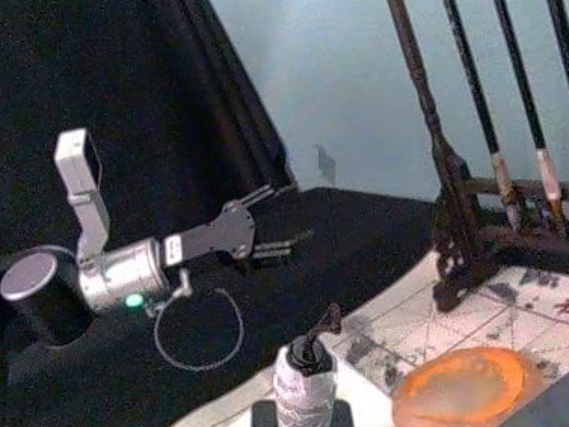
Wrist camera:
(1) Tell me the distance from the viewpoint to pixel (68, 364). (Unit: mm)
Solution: ~792 mm
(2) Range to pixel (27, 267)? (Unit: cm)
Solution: ~56.5 cm
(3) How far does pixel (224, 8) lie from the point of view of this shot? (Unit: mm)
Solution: ~1057 mm
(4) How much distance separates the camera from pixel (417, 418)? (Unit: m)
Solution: ~0.403 m
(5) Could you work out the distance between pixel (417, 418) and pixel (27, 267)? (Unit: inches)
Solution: ~15.1 in
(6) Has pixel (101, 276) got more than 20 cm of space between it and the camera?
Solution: yep
